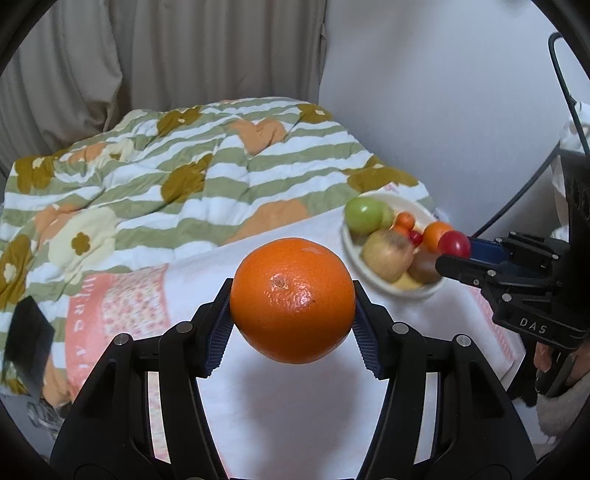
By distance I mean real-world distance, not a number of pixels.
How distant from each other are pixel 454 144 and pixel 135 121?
135.7cm

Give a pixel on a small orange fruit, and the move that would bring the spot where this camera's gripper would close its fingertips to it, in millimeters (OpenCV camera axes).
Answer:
[435,231], offset (223, -26, 177)

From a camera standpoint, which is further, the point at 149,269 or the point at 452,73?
the point at 452,73

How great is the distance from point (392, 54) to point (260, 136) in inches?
26.43

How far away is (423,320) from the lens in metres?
0.276

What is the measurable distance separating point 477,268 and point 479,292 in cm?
28.2

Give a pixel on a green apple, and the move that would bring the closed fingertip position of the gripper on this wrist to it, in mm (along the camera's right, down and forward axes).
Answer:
(363,215), offset (94, -49, 164)

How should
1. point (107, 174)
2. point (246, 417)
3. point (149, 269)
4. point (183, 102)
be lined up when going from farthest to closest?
1. point (183, 102)
2. point (107, 174)
3. point (149, 269)
4. point (246, 417)

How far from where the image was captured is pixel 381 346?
0.066 m

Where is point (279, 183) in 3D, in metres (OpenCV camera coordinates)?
(-0.044, -0.131, 0.690)

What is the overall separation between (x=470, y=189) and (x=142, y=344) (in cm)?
91.8

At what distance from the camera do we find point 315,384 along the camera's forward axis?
0.217m

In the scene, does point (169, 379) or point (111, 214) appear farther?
point (111, 214)

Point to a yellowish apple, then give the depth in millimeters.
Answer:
(387,254), 265 millimeters

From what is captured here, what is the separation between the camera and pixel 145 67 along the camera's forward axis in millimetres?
743

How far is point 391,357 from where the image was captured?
6.2 centimetres

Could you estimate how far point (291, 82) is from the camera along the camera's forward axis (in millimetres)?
1241

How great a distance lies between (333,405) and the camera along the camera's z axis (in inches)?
7.90

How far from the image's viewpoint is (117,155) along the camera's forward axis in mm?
673

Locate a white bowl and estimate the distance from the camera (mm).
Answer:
(353, 254), 296 mm

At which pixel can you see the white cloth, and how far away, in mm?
(295,405), 198 mm

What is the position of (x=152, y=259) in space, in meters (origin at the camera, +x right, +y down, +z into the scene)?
(-0.339, 0.081, 0.464)
